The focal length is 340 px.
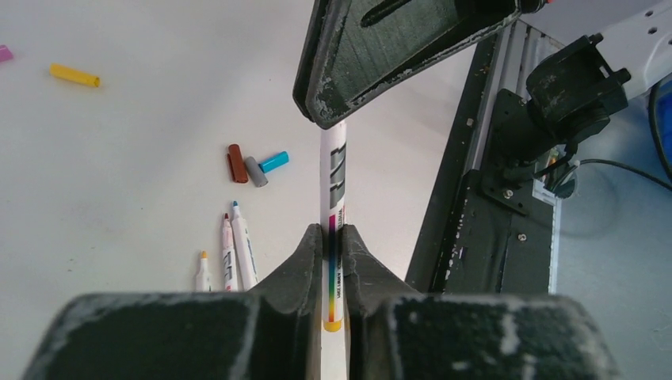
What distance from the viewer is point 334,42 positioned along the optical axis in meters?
0.109

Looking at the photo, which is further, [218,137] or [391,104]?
[391,104]

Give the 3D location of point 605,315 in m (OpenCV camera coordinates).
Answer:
(0.303, 0.140, 0.381)

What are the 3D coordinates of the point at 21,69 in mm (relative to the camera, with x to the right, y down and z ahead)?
(-302, -117, 323)

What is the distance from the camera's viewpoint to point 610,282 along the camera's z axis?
1.328 ft

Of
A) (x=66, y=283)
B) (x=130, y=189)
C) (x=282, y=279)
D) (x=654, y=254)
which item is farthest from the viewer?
(x=654, y=254)

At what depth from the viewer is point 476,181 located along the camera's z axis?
41.1 cm

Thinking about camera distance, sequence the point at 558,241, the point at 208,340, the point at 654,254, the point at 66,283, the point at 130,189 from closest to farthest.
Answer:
the point at 208,340, the point at 66,283, the point at 130,189, the point at 558,241, the point at 654,254

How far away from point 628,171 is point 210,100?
1.962 feet

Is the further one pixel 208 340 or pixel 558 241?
pixel 558 241

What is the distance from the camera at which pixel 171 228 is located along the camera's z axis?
0.297 metres

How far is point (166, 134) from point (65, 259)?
0.452 feet

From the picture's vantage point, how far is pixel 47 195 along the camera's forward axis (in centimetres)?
28.2

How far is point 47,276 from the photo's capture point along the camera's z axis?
0.257m

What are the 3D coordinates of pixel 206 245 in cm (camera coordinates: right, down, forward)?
(-11.6, 4.8, 29.9)

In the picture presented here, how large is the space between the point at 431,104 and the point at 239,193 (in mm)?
283

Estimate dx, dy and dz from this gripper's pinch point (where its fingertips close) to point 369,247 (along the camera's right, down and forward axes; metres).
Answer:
(0.033, 0.038, 0.192)

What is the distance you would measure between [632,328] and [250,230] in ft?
1.437

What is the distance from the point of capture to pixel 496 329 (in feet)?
0.106

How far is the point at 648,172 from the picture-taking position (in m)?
0.525

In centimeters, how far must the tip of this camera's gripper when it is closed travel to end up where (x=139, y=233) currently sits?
21.8

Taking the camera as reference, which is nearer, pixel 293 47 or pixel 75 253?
pixel 75 253

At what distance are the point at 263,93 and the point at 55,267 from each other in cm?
25.2

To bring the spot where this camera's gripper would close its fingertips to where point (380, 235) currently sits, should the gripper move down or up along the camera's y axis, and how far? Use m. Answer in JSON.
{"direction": "down", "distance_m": 0.028}

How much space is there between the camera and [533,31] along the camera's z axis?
60.6 cm

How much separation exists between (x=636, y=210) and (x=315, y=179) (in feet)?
1.519

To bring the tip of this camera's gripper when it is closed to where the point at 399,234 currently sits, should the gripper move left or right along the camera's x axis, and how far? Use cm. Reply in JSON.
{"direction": "right", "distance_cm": 6.6}
